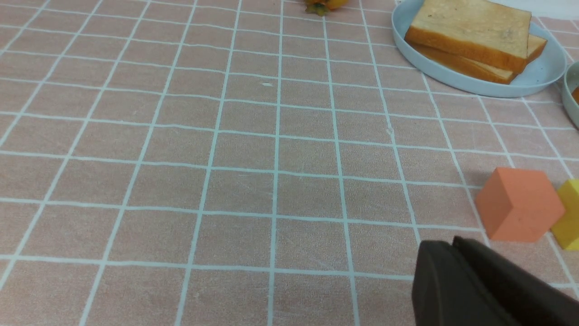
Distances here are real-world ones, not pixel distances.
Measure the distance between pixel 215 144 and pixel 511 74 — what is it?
0.295 metres

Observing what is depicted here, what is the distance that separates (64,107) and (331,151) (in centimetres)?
22.4

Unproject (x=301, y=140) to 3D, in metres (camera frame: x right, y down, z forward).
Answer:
(0.008, -0.024, 0.344)

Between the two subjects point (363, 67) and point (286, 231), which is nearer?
point (286, 231)

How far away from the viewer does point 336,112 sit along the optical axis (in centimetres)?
37.7

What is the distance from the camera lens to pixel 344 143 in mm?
348

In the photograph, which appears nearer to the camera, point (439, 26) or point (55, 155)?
point (55, 155)

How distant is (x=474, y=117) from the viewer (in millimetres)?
397

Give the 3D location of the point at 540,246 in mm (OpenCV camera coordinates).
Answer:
(174, 55, 288)

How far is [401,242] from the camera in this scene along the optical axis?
28.0cm

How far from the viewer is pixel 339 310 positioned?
23.9 centimetres

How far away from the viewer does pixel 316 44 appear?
0.460 metres

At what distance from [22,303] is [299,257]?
156 mm

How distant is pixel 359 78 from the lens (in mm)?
423

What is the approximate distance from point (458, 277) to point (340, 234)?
0.185 metres

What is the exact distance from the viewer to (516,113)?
1.349 feet

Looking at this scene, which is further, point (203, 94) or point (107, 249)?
point (203, 94)

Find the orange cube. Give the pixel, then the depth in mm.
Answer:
(515, 206), 266 mm
